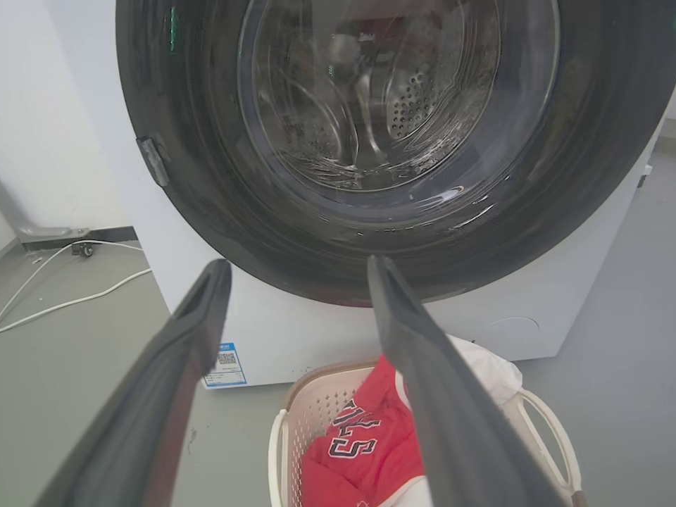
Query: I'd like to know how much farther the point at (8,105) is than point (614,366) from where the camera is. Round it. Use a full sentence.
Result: Compared with point (614,366), the point at (8,105) is farther from the lens by 17 centimeters.
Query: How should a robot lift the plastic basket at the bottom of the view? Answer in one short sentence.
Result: Grip it by its side handles and keep it level so nothing falls out.
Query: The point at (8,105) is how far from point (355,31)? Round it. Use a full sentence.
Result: The point at (8,105) lies at a distance from point (355,31) of about 99 centimeters.
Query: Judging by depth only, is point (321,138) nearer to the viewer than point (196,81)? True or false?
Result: False
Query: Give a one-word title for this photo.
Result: Laundry
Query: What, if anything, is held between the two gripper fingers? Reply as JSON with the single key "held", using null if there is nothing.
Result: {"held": null}
